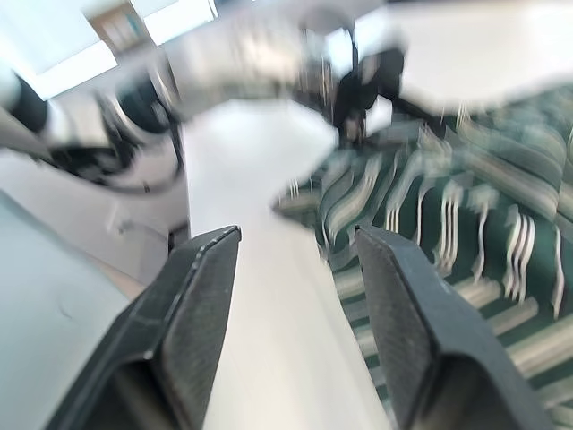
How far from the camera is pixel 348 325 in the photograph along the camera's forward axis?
17.9cm

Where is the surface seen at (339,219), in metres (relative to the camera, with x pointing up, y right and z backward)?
(0.009, 0.044, -0.245)

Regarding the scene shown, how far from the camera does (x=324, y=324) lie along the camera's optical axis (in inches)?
7.32

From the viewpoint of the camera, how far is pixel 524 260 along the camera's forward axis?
15.3 centimetres

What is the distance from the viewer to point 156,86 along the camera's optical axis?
27.4 centimetres

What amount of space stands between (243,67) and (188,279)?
255 millimetres

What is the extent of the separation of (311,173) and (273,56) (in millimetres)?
120

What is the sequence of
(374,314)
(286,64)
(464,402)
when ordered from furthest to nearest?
(286,64), (374,314), (464,402)

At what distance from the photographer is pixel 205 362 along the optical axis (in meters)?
0.067

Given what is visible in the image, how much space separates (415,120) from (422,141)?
22 mm

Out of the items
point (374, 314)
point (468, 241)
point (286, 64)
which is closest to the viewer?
point (374, 314)

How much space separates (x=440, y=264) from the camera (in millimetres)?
179

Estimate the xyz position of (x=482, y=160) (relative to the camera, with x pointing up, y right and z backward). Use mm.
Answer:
(55, 154, -220)

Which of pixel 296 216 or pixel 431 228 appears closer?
pixel 431 228

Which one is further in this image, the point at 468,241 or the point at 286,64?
the point at 286,64

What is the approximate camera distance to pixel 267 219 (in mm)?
292

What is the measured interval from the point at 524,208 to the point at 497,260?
4.6 cm

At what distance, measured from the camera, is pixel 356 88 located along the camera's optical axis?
227 millimetres

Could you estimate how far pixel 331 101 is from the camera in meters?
0.235

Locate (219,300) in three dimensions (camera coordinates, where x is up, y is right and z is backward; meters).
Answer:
(-0.021, -0.021, -0.078)

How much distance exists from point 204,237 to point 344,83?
20.1 cm

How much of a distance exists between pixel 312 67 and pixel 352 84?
38 mm

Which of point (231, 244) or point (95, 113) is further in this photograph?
point (95, 113)
